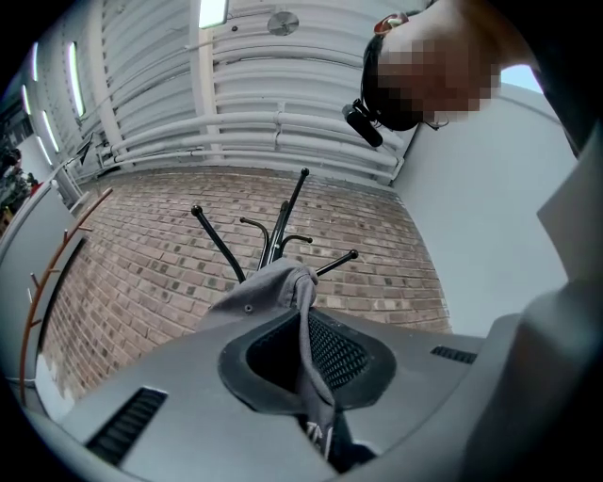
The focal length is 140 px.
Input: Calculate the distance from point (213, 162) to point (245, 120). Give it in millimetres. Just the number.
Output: 569
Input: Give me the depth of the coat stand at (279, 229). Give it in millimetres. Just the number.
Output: 373
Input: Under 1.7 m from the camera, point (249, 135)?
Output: yes
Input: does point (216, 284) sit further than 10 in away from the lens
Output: yes
